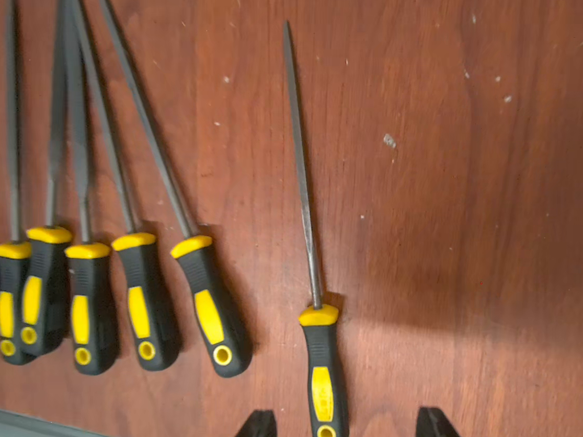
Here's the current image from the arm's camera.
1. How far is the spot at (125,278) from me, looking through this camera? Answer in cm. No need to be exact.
18 centimeters.
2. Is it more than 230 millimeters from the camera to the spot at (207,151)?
no
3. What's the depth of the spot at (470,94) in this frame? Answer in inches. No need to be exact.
I'd estimate 5 inches.
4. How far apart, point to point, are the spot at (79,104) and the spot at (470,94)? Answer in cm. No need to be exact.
About 18 centimeters, straight-line.
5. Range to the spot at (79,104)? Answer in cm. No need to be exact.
It's 19 centimeters away.
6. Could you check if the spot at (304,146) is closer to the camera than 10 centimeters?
no
